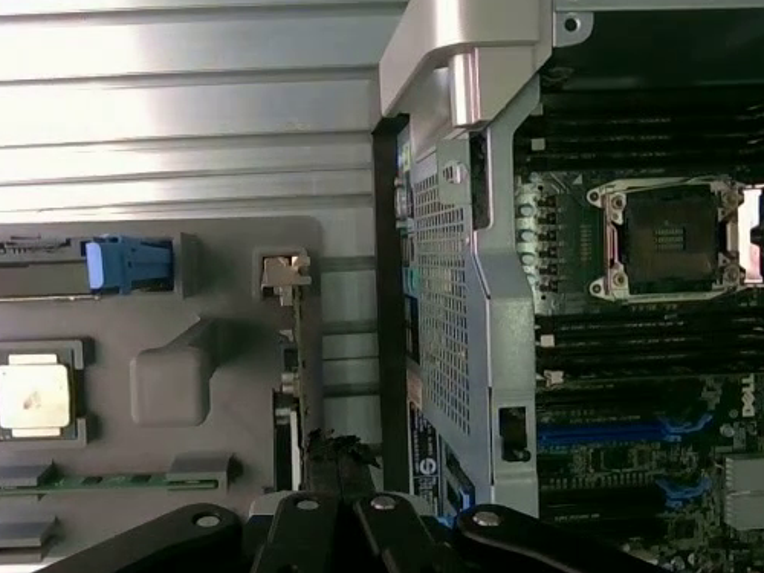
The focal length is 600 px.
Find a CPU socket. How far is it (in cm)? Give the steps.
Location: (671, 229)
Edges: (603, 241), (738, 238)
Apparent span = √((738 − 603)² + (241 − 238)²) = 135 px
Actual span ≈ 8.2 cm
Distance = focal length × actual span ÷ apparent span = 600 × 8.2 ÷ 135 = 36.4 cm
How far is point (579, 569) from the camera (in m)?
0.087
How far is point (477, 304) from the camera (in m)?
0.221
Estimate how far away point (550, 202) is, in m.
0.359
